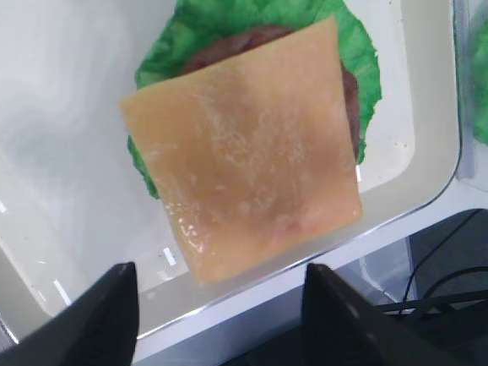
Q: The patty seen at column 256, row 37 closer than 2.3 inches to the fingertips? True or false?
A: false
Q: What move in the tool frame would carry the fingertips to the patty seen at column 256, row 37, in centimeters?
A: right: 1 centimeter, then up: 6 centimeters, then forward: 6 centimeters
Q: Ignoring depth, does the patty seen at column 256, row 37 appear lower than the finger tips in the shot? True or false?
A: false
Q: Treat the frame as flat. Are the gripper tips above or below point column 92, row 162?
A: below
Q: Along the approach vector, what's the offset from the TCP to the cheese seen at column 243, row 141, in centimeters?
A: about 5 centimeters
